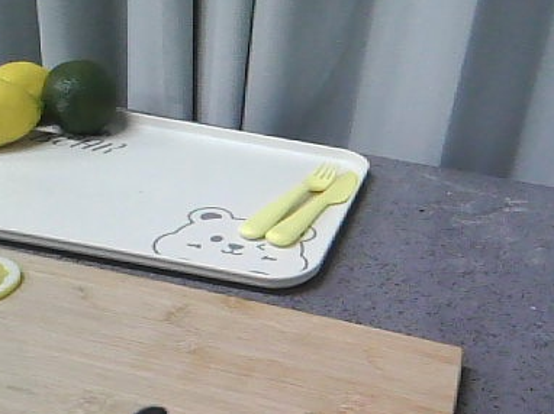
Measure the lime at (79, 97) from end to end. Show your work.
Physical size ≈ 6.9 cm
Edges: (79, 60), (79, 133)
Apparent size = 133 − 60 = 73 px
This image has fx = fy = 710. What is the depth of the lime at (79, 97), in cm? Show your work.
Depth = focal length × physical size / apparent size = 710 × 6.9 / 73 = 67.1 cm
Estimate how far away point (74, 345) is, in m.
0.39
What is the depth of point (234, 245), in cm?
53.9
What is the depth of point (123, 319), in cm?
41.7
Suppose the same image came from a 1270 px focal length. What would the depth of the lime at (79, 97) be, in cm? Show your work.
Depth = focal length × physical size / apparent size = 1270 × 6.9 / 73 = 120.0 cm
